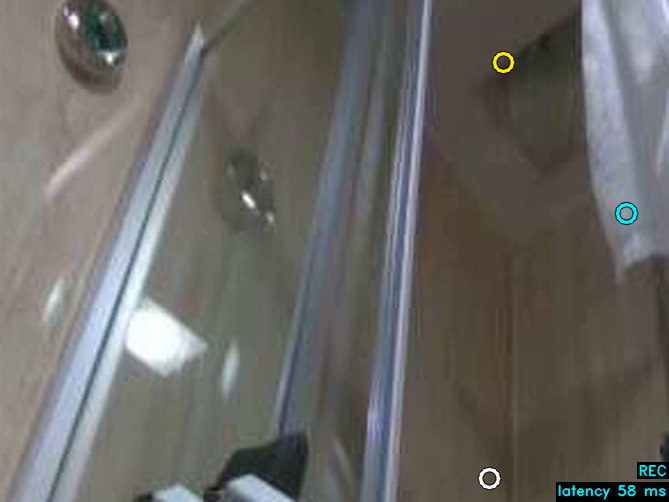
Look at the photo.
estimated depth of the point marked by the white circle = 1.4 metres
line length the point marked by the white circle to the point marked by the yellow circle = 0.6 metres
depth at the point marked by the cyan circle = 0.5 metres
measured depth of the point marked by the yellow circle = 1.3 metres
